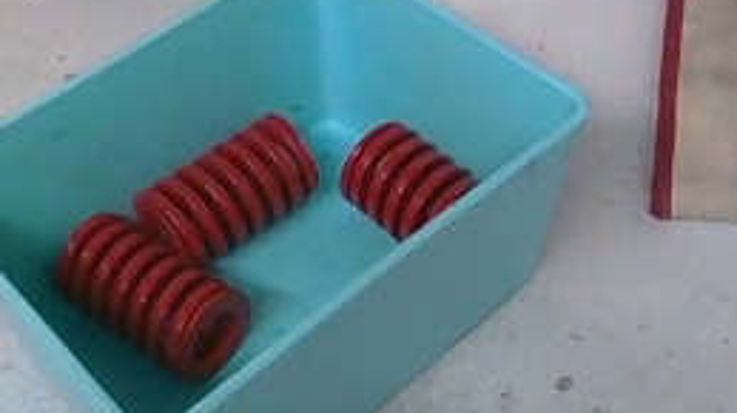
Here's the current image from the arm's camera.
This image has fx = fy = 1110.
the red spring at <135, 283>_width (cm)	3
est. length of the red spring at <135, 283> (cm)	6
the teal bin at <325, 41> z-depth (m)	0.36
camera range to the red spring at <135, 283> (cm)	31
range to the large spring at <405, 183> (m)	0.32
